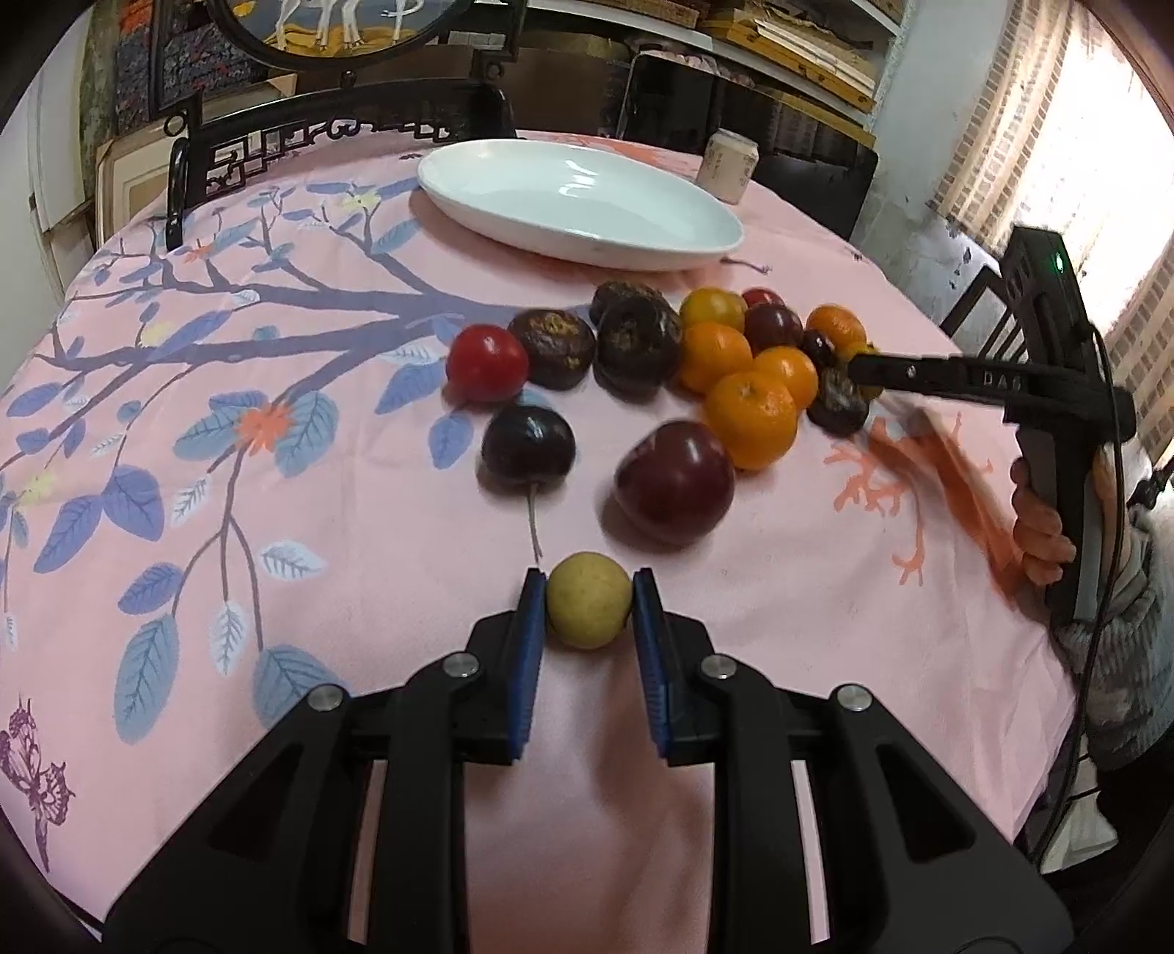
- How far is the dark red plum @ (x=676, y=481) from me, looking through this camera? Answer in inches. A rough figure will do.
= 5
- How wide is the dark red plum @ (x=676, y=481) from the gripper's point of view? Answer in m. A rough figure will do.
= 0.04
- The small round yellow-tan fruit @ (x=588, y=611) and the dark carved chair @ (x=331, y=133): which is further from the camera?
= dark carved chair
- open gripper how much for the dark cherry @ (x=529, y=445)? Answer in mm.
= 30
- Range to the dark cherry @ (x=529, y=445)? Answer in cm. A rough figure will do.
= 14
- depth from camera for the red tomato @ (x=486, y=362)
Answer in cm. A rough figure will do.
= 16
